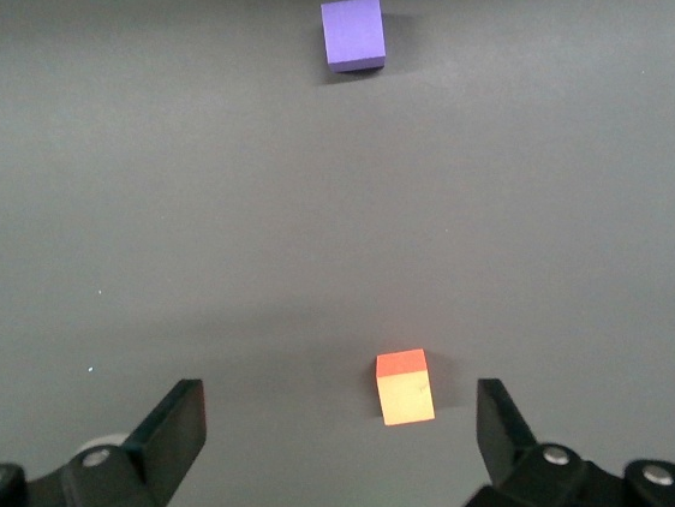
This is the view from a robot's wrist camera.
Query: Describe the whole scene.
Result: A purple block sits at the top edge of the view and an orange block sits lower down, both on a plain grey surface. Two black gripper fingers with metal screws reach in from the bottom corners.
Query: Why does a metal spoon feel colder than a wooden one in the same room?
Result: Metal conducts heat away from your hand faster than wood does.
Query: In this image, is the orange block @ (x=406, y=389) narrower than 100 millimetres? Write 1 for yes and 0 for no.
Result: 1
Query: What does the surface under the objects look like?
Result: Plain, smooth and grey
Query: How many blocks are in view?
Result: Two blocks
